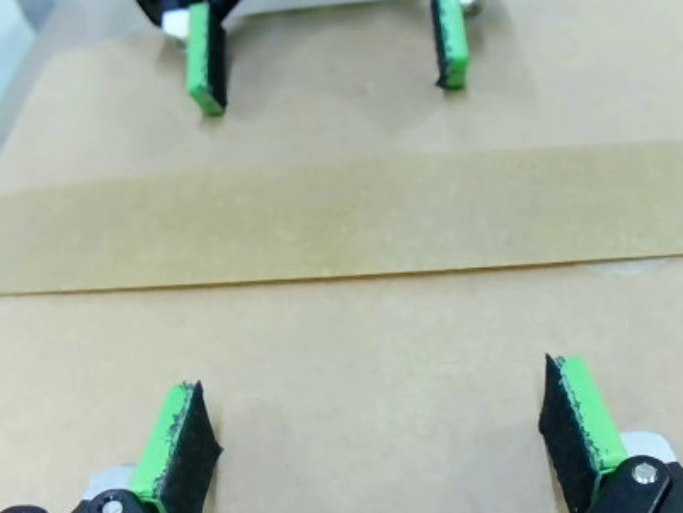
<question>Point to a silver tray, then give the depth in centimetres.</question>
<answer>No silver tray in view, so I can't say.</answer>
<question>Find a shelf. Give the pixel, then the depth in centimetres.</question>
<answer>I can't find the shelf in this picture.</answer>
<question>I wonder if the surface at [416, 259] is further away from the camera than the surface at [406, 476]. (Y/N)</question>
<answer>Y.</answer>
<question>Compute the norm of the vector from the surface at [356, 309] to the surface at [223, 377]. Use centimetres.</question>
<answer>Best guess: 4.1 cm.</answer>
